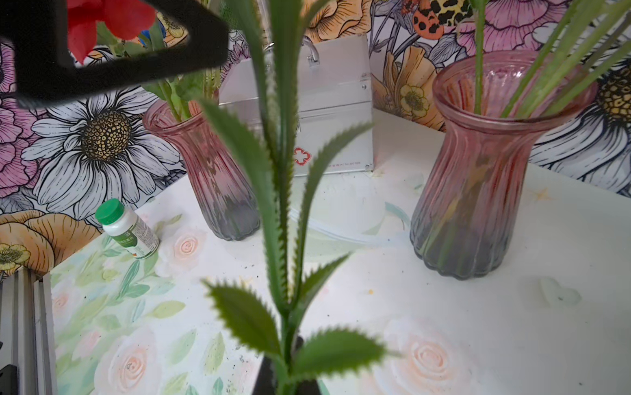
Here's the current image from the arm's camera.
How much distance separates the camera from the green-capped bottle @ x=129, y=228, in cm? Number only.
40.5

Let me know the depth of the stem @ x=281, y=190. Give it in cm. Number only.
7.2

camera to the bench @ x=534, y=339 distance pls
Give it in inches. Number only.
12.2

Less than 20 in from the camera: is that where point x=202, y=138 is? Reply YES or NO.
YES.

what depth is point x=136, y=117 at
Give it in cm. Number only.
52.6

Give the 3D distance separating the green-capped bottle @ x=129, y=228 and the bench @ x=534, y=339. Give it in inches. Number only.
21.1

